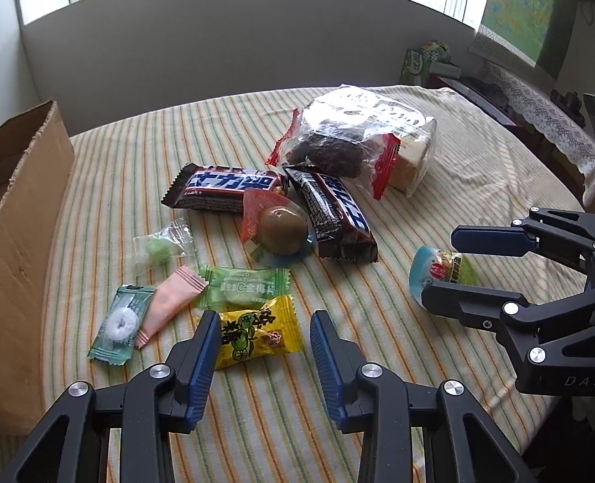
Question: Work out whether the spot at pixel x=305, y=307 or the yellow candy at pixel x=260, y=337 is the more distant one. Format: JSON
Answer: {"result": "spot at pixel x=305, y=307"}

Question: How far are the yellow candy at pixel x=260, y=337 and the spot at pixel x=313, y=324 from each other? [centimeters] Format: JSON
Answer: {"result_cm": 2.4}

Question: What's the camera's distance to the spot at pixel x=367, y=388? [centimeters] Format: JSON
Answer: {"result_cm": 7.3}

Question: From this vantage point, how far off is the spot at pixel x=80, y=225? [centimeters] Format: JSON
Answer: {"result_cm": 15.2}

Question: Give an estimate of the distance between the spot at pixel x=296, y=64 and the spot at pixel x=162, y=142. [centimeters] Format: JSON
Answer: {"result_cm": 61.7}

Question: Distance from the spot at pixel x=401, y=80 to the spot at pixel x=367, y=388? [centimeters] Format: JSON
Answer: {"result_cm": 104.2}

Question: What's the camera's distance to the spot at pixel x=401, y=80? [centimeters] Format: JSON
Answer: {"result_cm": 83.5}

